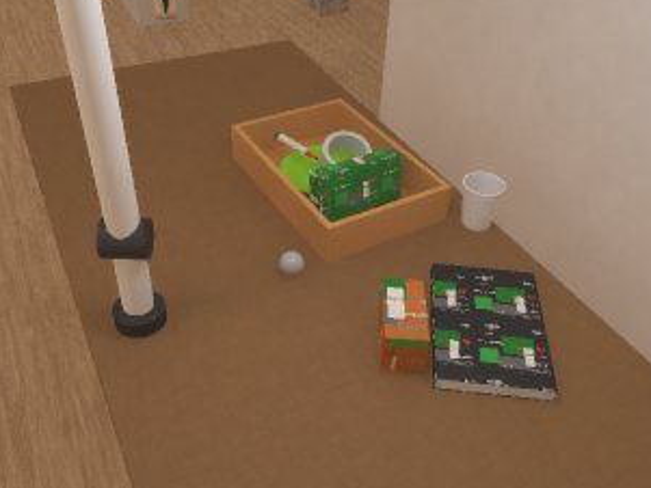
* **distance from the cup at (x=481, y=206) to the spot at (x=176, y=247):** 54.0 centimeters
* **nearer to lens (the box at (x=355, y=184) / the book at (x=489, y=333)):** the book
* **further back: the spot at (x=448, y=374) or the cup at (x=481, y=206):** the cup at (x=481, y=206)
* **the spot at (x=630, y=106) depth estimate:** 131.6 centimeters
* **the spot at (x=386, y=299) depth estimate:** 99.5 centimeters
